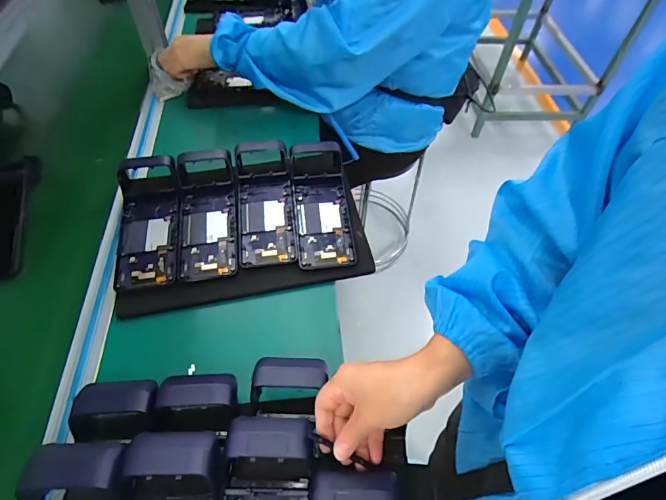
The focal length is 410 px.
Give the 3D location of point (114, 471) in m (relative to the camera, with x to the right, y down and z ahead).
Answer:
(-0.187, 0.190, 0.352)

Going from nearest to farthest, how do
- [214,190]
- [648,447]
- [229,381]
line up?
1. [648,447]
2. [229,381]
3. [214,190]

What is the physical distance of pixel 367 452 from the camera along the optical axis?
38.6 cm

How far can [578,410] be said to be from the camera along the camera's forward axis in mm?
178

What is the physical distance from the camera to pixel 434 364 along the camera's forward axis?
13.22 inches

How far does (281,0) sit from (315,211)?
2.199ft

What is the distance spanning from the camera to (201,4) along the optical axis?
107.3cm

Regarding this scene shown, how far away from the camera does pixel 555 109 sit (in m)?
2.054

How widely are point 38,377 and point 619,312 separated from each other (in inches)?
23.64

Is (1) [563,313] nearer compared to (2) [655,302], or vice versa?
(2) [655,302]

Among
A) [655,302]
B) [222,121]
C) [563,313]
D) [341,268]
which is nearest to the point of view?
[655,302]

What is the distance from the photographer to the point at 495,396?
0.345 meters

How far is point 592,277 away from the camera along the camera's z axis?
20.6cm

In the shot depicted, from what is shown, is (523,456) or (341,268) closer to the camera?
(523,456)

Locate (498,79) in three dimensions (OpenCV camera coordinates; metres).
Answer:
(0.757, -0.780, 1.881)

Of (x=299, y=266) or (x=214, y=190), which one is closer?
(x=299, y=266)

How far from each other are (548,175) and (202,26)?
39.12 inches

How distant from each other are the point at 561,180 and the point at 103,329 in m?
0.532

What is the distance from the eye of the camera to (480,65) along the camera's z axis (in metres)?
2.197

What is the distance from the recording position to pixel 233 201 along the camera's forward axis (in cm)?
63.6

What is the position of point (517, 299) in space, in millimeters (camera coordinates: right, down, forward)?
(143, 38, 318)

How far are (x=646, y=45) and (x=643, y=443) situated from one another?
2.487m

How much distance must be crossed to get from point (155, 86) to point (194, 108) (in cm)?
11.7
